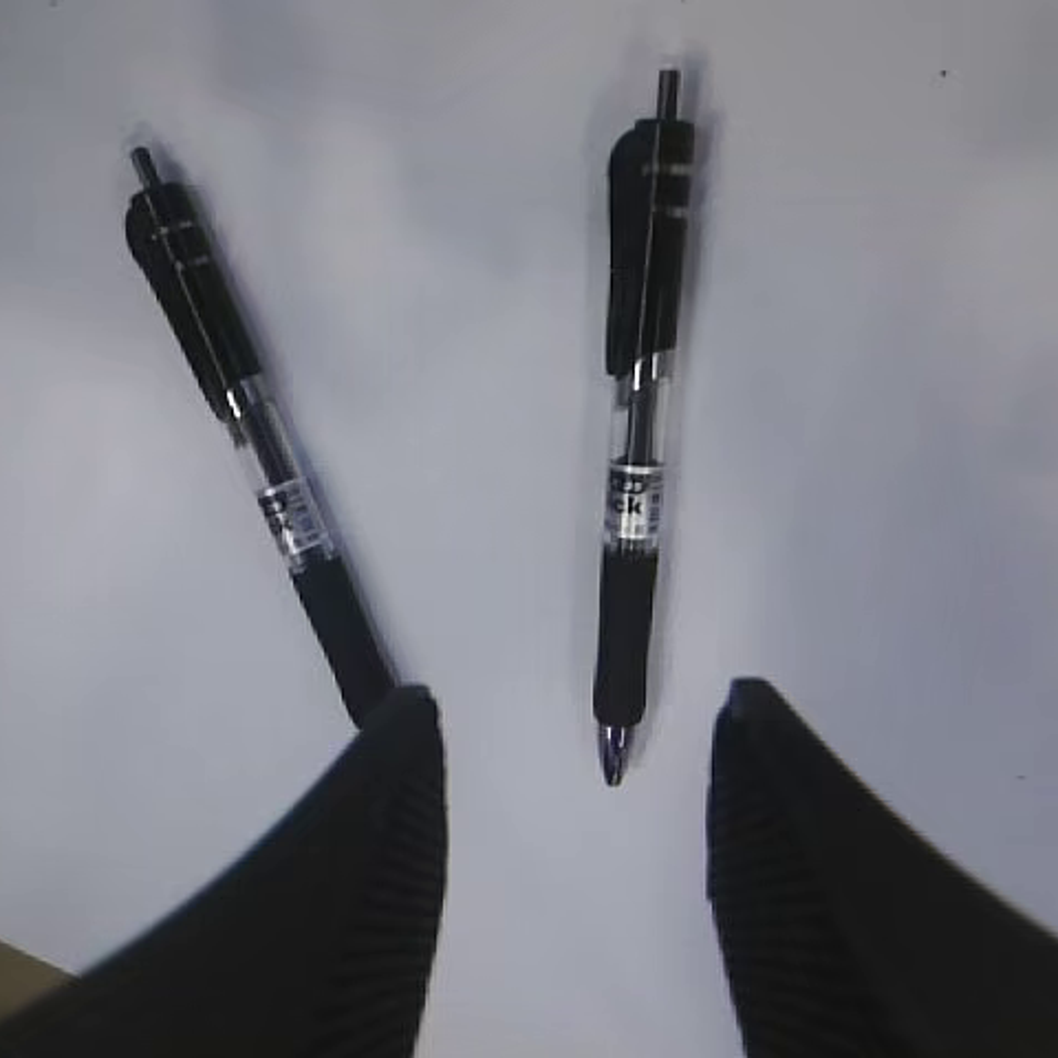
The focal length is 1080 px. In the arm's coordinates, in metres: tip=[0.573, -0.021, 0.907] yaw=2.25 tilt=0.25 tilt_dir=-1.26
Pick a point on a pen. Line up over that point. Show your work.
Pen: pixel (651, 159)
Where the gripper would land: (681, 435)
Offset right in the image ≈ -0.007 m
Offset up in the image ≈ 0.055 m
Image right, in the arm's axes = (cos(yaw), sin(yaw)) = (cos(2.25), sin(2.25)) = (-0.628, 0.778)
Image up, in the arm's axes = (-sin(yaw), cos(yaw)) = (-0.778, -0.628)
Move = offset right × image right + offset up × image up = -0.007 × (-0.628, 0.778) + 0.055 × (-0.778, -0.628) = (-0.038, -0.040) m
Goal = tip + move = (0.573, -0.021) + (-0.038, -0.040) = (0.535, -0.061) m
Distance to move = √((-0.038)² + (-0.040)²) = 0.055 m
Lined up before the move (within 0.02 m)? 0.055 ≥ 0.02, so no
